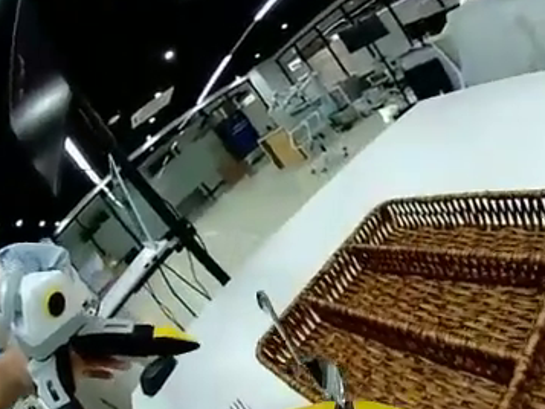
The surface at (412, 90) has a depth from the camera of 3.712 meters.
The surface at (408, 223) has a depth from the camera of 0.390 meters.
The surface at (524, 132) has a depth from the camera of 0.414 meters.
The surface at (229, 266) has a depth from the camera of 3.181 meters.
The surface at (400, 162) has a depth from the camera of 0.631 meters.
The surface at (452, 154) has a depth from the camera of 0.514 meters.
